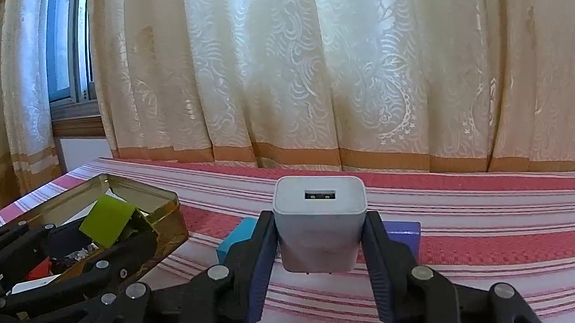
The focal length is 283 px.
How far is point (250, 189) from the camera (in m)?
0.423
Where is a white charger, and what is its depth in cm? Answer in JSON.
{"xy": [320, 220], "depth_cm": 10.7}
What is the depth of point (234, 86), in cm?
47.7
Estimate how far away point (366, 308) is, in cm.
19.7
